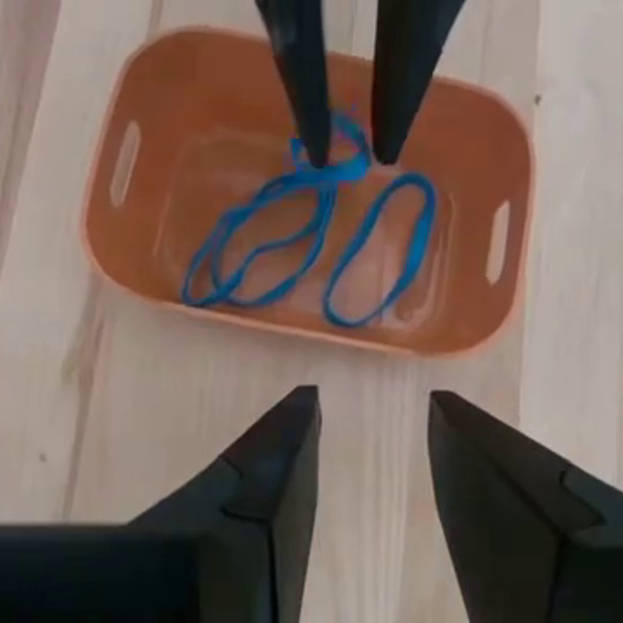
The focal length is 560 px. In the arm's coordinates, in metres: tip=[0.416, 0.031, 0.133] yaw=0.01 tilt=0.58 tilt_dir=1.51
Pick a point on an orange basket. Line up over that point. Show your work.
Orange basket: at (198, 130)
Where the gripper would land: (334, 425)
Error right in the image ≈ -0.063 m
Error up in the image ≈ 0.128 m
Image right, in the arm's axes = (cos(yaw), sin(yaw)) = (cos(0.01), sin(0.01)) = (1.000, 0.010)
Image up, in the arm's axes = (-sin(yaw), cos(yaw)) = (-0.010, 1.000)
Move = error right * image right + error up * image up = -0.063 * (1.000, 0.010) + 0.128 * (-0.010, 1.000) = (-0.064, 0.127) m
Target = tip + move = (0.416, 0.031) + (-0.064, 0.127) = (0.352, 0.158) m
Distance to move = sqrt((-0.064)^2 + 0.127^2) = 0.142 m
Lined up before the move (within 0.02 m)? 0.142 >= 0.02, so no
